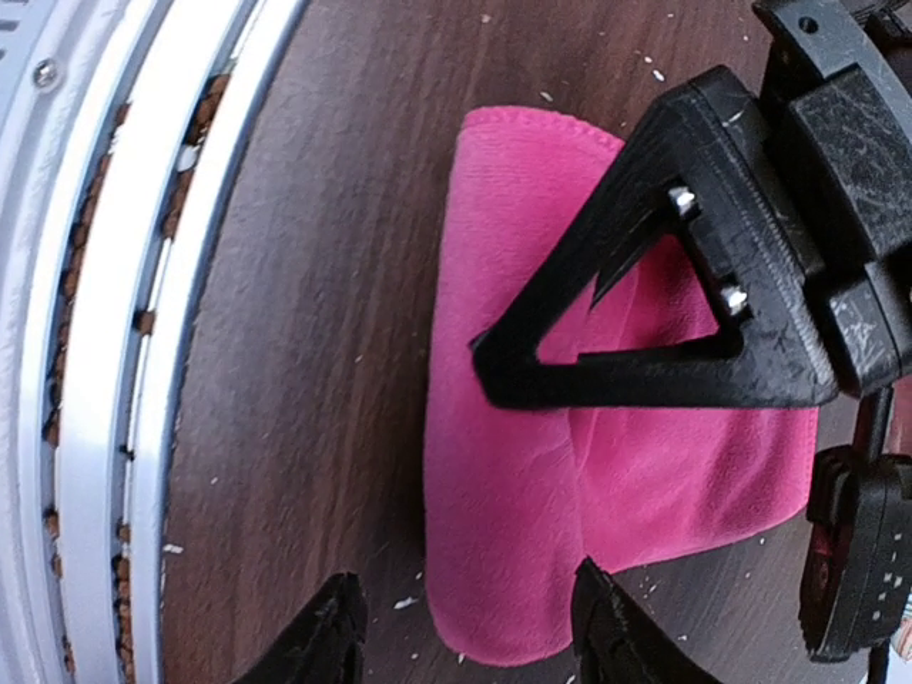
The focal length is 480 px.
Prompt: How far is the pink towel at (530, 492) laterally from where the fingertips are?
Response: 15 mm right

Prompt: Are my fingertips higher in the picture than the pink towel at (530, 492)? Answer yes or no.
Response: no

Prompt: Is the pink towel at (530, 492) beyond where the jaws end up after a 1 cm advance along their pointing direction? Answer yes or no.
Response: yes

